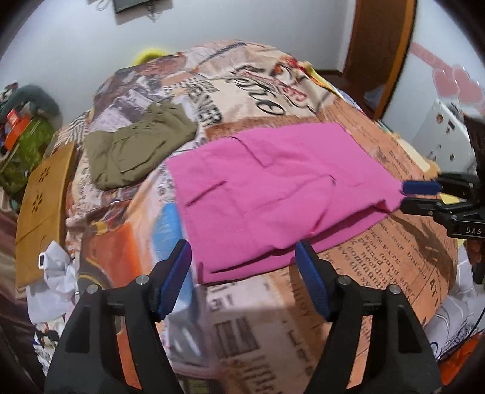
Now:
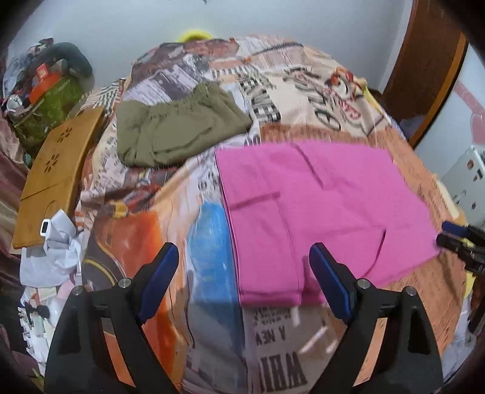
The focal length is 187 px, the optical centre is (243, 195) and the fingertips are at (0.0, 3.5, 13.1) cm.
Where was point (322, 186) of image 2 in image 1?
[262, 164]
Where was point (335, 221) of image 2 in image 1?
[280, 191]
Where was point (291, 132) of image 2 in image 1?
[235, 128]
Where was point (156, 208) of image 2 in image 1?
[130, 219]
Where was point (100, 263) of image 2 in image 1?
[90, 275]
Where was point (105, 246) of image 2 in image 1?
[93, 259]
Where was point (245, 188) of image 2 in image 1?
[195, 184]
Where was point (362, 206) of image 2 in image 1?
[305, 173]
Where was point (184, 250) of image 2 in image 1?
[150, 246]
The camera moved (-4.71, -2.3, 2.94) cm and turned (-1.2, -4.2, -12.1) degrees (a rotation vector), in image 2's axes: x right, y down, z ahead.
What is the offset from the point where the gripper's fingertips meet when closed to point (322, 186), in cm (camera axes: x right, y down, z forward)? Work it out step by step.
In image 1: (262, 164)
Lens distortion: too large to triangulate
Depth by eye ~ 18.3 cm
Right of the camera ~ 8.2 cm
Down from the camera ~ -1.0 cm
From the fingertips = (right, down, depth) - fingertips = (8.2, -1.0, 18.3) - (0.0, 3.5, 13.1) = (8.2, -4.5, 5.2) cm
Between the fingers? no
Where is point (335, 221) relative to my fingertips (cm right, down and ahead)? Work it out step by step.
In image 1: (280, 191)
Lens distortion: too large to triangulate
Depth by eye ~ 15.4 cm
Right of the camera ~ 8.3 cm
Down from the camera ~ 2.4 cm
From the fingertips = (right, down, depth) - fingertips = (8.3, 2.4, 15.4) - (0.0, 3.5, 13.1) = (8.3, -1.1, 2.3) cm
Between the fingers? no
